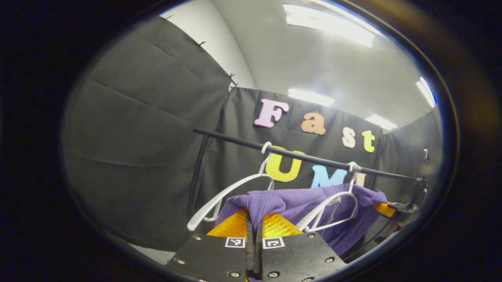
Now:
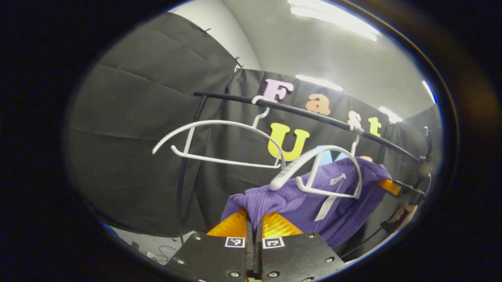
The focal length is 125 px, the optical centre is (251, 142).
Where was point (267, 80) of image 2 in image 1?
[262, 100]
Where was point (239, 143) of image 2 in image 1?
[237, 167]
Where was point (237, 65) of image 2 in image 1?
[231, 83]
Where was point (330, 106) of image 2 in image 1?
[325, 125]
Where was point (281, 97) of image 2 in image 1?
[276, 118]
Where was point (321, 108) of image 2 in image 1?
[316, 127]
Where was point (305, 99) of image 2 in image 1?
[300, 119]
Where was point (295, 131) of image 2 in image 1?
[292, 152]
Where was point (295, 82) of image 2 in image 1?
[291, 101]
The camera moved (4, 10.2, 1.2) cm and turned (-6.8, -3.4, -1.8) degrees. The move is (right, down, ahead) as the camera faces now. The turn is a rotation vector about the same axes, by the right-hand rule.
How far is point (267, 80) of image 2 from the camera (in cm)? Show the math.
In image 1: (262, 100)
Lens distortion: too large to triangulate
Depth by eye ≈ 120.4 cm
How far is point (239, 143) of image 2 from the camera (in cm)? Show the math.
In image 1: (237, 167)
Lens distortion: small
Without the rotation = (237, 167) rotated by (6.8, 3.4, 1.8) degrees = (244, 151)
Disparity in y = 151 − 143 = 8 px, too small to triangulate
Depth by eye ≈ 107.8 cm
